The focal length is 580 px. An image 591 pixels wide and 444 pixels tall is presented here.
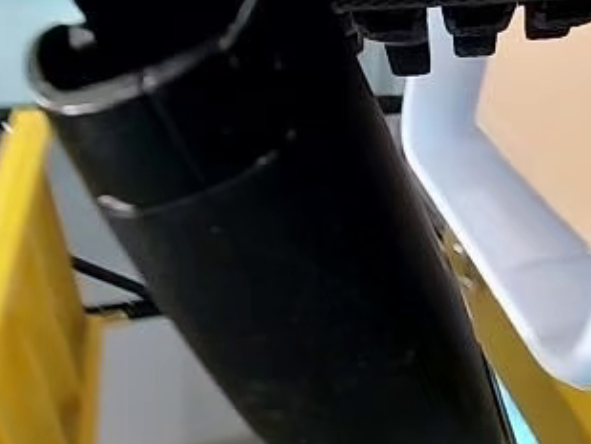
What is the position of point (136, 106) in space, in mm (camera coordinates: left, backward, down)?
(13, -53, -10)

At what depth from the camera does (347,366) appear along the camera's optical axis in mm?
66

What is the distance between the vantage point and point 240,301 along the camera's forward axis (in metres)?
0.060

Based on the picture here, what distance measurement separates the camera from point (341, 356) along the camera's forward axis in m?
0.065

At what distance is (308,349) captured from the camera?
0.064m

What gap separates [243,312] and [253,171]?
0.050 ft

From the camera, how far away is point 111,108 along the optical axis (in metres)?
0.053

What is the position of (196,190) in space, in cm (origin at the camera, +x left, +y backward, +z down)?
(0.9, -5.5, -0.3)

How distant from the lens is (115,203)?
5.8 cm

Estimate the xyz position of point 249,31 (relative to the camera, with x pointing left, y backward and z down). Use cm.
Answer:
(0.4, -5.1, -1.6)

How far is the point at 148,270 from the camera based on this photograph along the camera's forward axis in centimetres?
6.2

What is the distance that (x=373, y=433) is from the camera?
0.232ft

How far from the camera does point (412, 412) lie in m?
0.070
